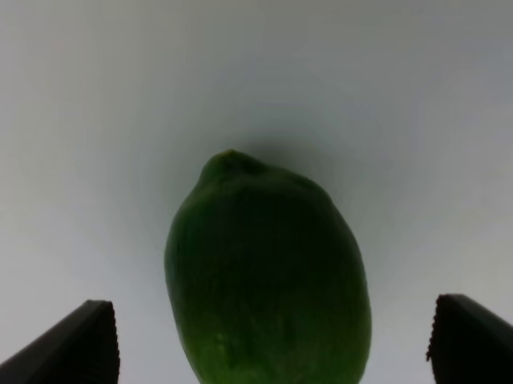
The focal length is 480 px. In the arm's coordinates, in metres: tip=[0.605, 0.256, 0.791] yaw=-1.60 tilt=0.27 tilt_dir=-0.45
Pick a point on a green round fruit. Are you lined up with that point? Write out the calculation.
Green round fruit: pixel (268, 273)
Where the gripper would land: (274, 312)
Offset right in the image ≈ -0.002 m
Offset up in the image ≈ 0.014 m
Image right, in the arm's axes = (cos(yaw), sin(yaw)) = (cos(-1.60), sin(-1.60)) = (-0.029, -1.000)
Image up, in the arm's axes = (-sin(yaw), cos(yaw)) = (1.000, -0.029)
Move = offset right × image right + offset up × image up = -0.002 × (-0.029, -1.000) + 0.014 × (1.000, -0.029) = (0.014, 0.002) m
Target = tip + move = (0.605, 0.256) + (0.014, 0.002) = (0.619, 0.258) m
Distance to move = √(0.014² + 0.002²) = 0.014 m
Lined up (within 0.02 m)? 0.014 < 0.02, so yes
